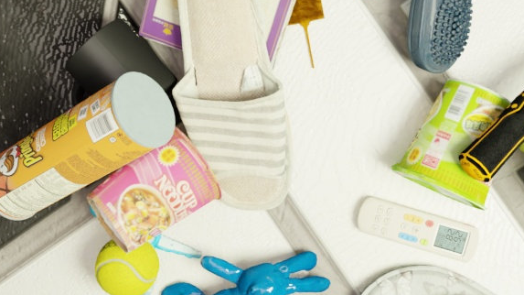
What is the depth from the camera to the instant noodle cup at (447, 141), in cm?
83.1
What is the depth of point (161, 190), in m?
0.791
